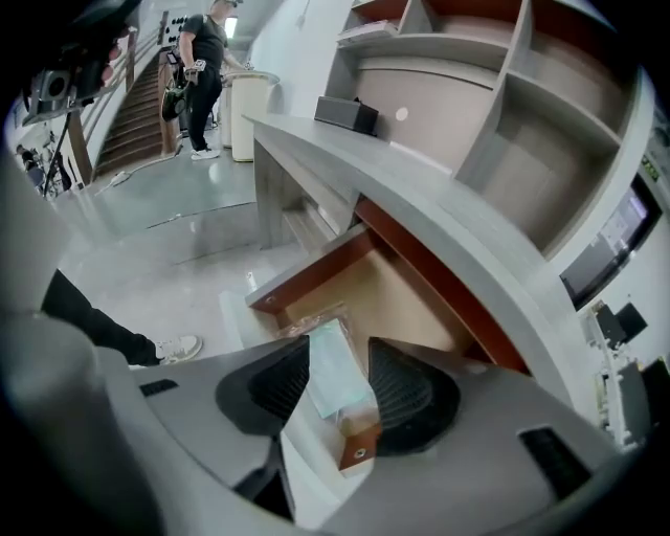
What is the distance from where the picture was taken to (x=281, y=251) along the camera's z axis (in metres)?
0.883

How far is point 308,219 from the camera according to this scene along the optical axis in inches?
30.53

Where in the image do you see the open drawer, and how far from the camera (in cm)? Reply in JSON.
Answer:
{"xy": [313, 275], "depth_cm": 16.9}

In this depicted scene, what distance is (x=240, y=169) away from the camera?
974 millimetres

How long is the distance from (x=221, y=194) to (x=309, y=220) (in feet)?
1.751

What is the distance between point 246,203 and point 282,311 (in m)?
0.737

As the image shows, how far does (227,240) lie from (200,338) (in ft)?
1.700

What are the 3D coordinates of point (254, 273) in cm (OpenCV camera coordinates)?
(-43.2, 5.8, 75.3)

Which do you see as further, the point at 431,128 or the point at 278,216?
the point at 278,216

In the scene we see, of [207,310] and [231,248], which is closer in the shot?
[207,310]

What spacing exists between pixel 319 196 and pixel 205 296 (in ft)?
2.541

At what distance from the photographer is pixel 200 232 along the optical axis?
2.102 ft

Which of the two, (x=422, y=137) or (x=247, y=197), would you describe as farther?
(x=247, y=197)

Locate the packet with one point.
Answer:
(331,360)

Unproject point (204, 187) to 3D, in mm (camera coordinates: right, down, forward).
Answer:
(-815, -455, 731)

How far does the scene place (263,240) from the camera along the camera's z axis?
0.813 metres

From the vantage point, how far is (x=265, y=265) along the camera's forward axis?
802 mm

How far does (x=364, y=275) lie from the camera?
190 millimetres

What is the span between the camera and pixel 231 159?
3.581ft
